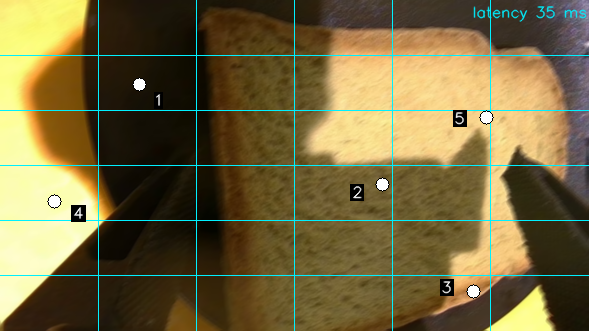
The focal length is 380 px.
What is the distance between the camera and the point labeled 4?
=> About 118 mm from the camera.
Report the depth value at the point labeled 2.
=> Somewhere near 130 mm.
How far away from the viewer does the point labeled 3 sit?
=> The point labeled 3 sits about 143 mm away.
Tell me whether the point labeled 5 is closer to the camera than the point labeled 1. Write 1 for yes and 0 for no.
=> 0
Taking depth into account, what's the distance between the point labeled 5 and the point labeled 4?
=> Approximately 145 mm.
